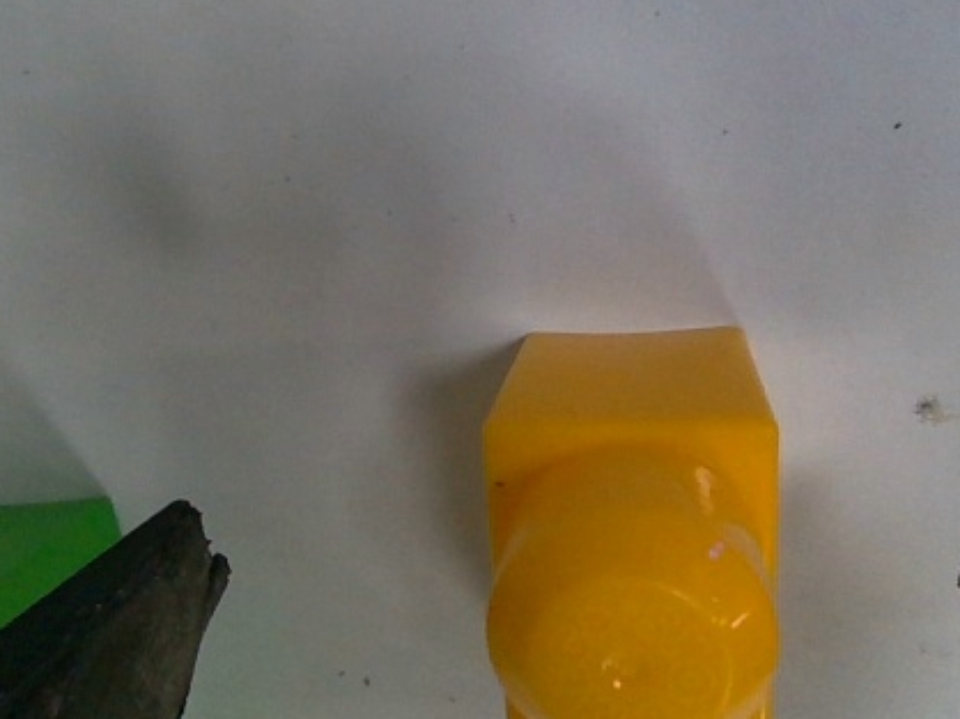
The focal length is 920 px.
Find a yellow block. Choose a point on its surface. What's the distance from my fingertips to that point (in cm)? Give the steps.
Where the fingertips would meet: at (569, 562), depth ~ 10.2 cm
Yellow block: at (630, 442), depth ~ 9.4 cm
Forward = object depth - fingertip depth = 9.4 - 10.2 = -0.8 cm
Right of the fingertips ~ 0.6 cm
Down from the fingertips ~ -1.4 cm
Straight-line distance = sqrt(forward**2 + right**2 + down**2) = sqrt((-0.8)**2 + 0.6**2 + (-1.4)**2) = 1.7 cm
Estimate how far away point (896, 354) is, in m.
0.123
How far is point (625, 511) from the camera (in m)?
0.083
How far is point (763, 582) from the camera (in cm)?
8.3
